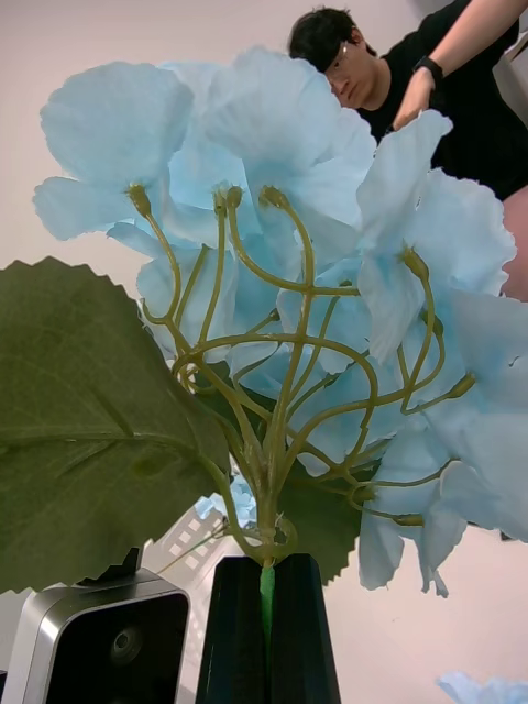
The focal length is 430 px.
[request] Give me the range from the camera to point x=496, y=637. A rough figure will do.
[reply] About 36 centimetres.
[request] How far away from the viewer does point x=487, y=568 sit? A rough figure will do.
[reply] About 40 centimetres.
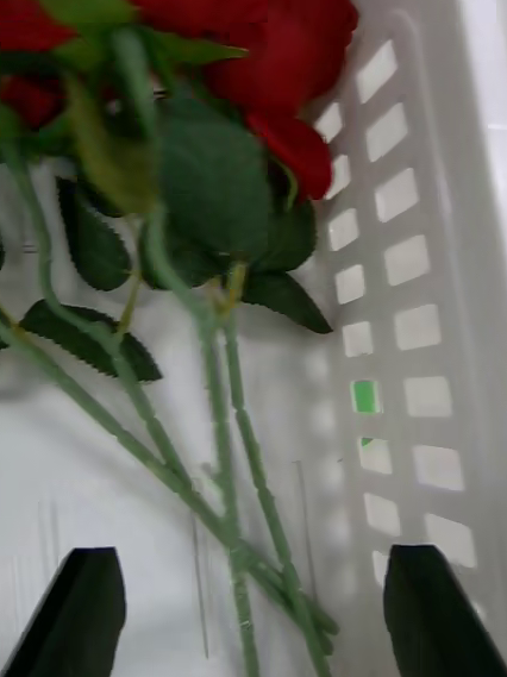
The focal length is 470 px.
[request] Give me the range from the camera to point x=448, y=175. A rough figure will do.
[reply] About 15 centimetres.
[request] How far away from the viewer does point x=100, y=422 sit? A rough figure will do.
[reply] About 19 centimetres.
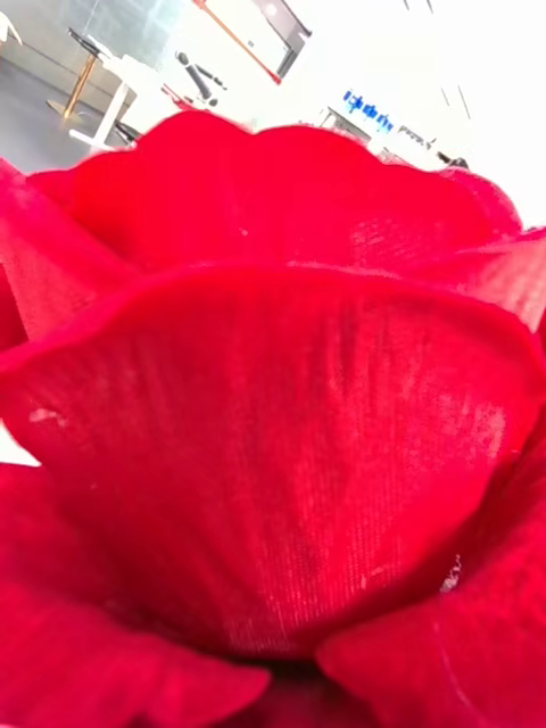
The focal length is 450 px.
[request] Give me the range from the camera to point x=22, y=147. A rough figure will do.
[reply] About 350 centimetres.
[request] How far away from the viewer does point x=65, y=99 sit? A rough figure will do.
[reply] About 498 centimetres.
